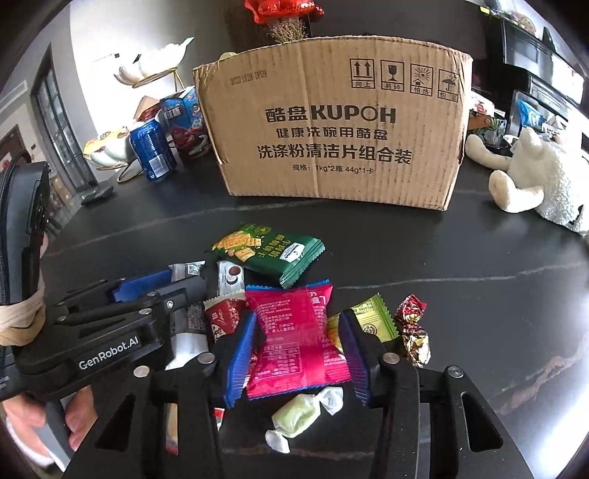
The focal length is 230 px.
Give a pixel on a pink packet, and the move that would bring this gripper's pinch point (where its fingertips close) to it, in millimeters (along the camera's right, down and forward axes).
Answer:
(295, 332), offset (-3, 4, -16)

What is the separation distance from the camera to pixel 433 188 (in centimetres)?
16.9

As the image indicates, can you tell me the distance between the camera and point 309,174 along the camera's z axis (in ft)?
0.647

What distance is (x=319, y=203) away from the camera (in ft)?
0.724

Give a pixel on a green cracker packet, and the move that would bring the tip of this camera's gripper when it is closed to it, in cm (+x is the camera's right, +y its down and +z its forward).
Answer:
(265, 254), offset (-2.5, -3.6, 3.5)

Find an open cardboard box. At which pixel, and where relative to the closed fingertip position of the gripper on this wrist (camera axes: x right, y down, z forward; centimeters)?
(331, 136), offset (2.6, -12.9, 3.2)

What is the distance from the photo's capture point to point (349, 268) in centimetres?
16.6

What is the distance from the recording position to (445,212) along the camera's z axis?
0.190 metres

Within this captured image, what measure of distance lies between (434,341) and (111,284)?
23.8 cm

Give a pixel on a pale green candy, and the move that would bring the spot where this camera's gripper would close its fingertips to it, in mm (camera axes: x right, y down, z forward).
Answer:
(298, 416), offset (-1, 48, -33)

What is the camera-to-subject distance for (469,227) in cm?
17.3

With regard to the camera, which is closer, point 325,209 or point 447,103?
point 447,103

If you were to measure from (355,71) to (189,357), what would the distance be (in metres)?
0.216

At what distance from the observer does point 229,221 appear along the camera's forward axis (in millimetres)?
225

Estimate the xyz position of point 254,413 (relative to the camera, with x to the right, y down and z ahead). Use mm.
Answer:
(-25, 94, 108)

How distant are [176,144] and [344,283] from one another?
396 mm

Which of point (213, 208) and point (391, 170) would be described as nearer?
point (391, 170)

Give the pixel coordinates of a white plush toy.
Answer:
(541, 177)

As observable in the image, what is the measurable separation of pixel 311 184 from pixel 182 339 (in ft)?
0.551

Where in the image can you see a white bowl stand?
[110, 147]

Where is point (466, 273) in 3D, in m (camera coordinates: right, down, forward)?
(0.135, 0.016, 0.145)

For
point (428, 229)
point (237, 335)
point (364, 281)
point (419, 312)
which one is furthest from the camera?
point (428, 229)

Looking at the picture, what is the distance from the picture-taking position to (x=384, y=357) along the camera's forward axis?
73 millimetres
